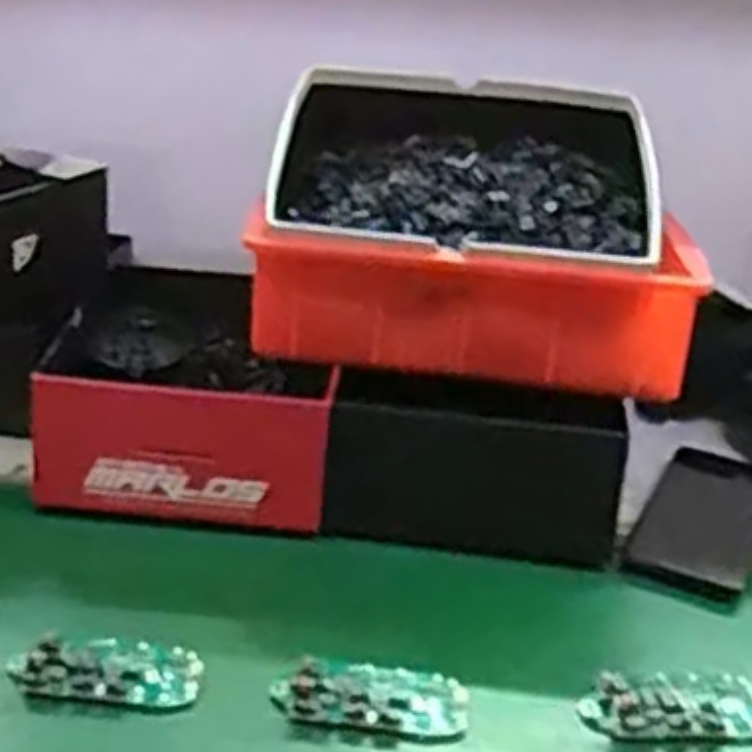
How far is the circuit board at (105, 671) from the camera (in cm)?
63.1
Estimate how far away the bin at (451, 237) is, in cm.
82.7
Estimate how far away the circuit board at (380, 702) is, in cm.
61.8
